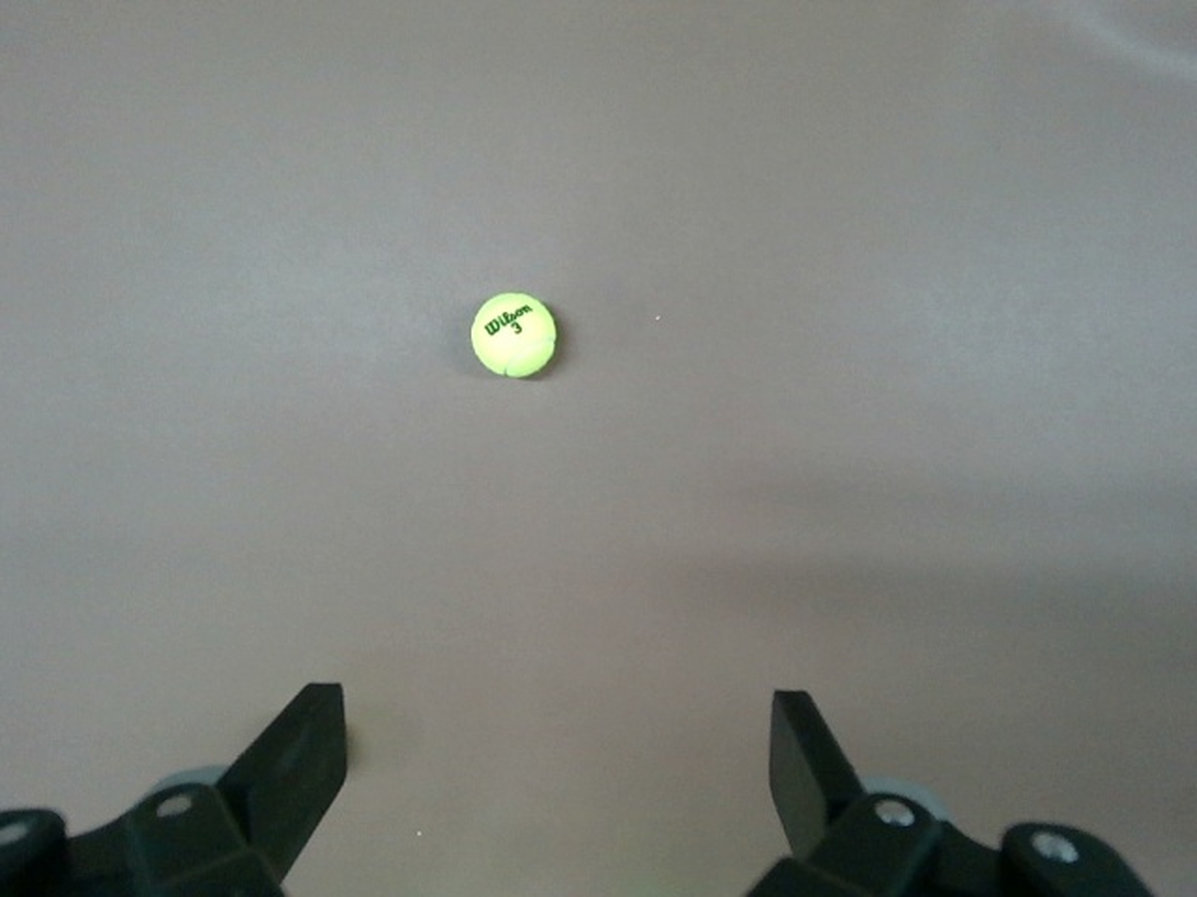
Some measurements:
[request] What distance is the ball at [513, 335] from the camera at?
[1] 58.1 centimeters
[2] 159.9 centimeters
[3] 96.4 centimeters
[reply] [1]
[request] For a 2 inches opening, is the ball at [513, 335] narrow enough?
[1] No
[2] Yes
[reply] [1]
